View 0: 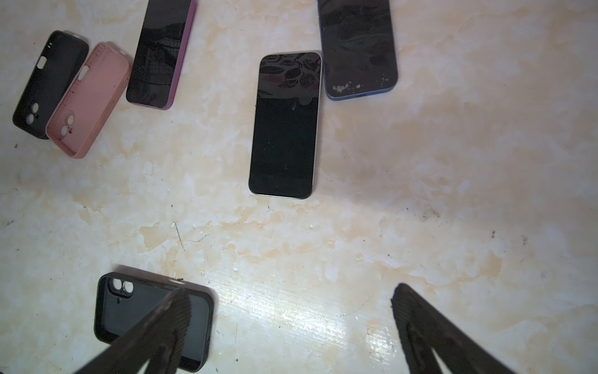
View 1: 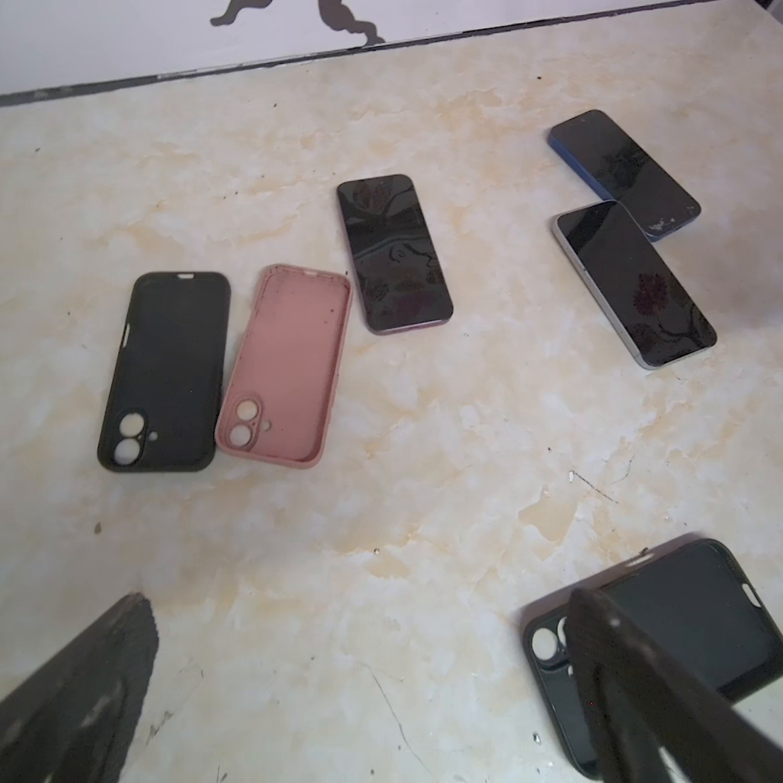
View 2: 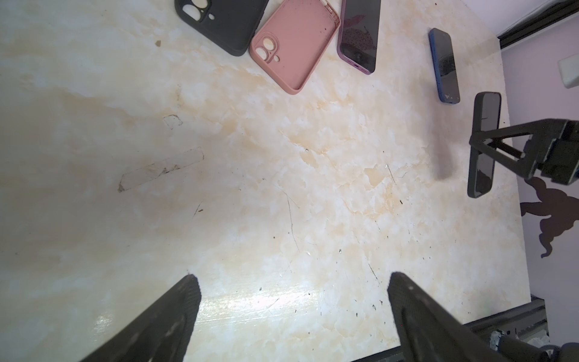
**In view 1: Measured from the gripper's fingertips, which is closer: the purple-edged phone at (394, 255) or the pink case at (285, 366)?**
The pink case

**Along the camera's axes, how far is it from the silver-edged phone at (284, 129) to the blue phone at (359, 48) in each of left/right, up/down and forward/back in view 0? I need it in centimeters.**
7.7 centimetres right / 7.6 centimetres up / 1.0 centimetres back

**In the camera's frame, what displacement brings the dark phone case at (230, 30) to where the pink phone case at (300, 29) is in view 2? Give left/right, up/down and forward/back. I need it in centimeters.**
7.7 centimetres right / 3.3 centimetres up / 4.8 centimetres forward

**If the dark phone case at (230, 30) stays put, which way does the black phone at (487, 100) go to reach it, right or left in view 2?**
Left

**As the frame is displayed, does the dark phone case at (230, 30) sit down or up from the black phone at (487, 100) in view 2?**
Up

